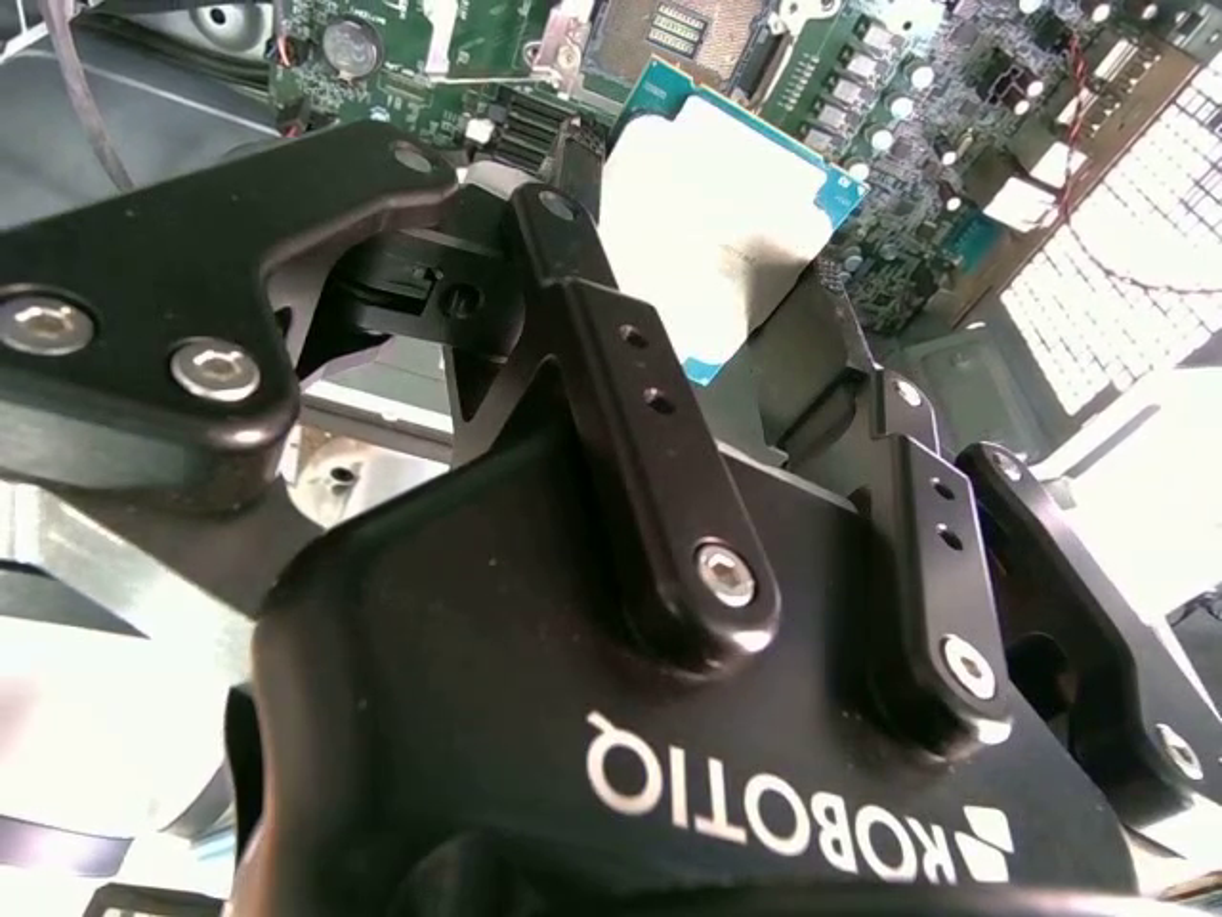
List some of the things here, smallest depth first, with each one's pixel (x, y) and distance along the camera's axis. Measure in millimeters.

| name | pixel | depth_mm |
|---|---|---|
| thin red wire | [1077, 60] | 274 |
| green motherboard | [955, 117] | 301 |

